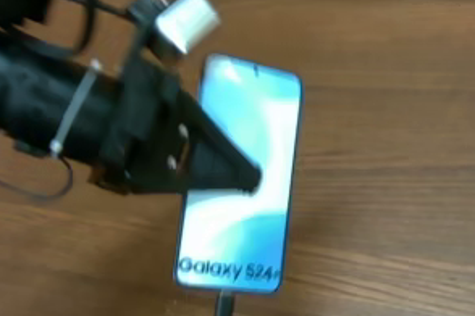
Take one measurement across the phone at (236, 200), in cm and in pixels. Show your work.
Actual size ≈ 15.5 cm
Edges: (226, 290), (254, 62)
Apparent size = √((254 − 226)² + (290 − 62)²) = 230 px
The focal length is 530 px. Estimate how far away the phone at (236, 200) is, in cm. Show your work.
Depth = focal length × actual size / apparent size = 530 × 15.5 / 230 = 35.7 cm
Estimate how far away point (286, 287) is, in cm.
51.6
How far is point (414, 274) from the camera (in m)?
0.50
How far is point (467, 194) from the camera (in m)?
0.53
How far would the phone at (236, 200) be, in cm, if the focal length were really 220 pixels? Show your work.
Depth = focal length × actual size / apparent size = 220 × 15.5 / 230 = 14.8 cm
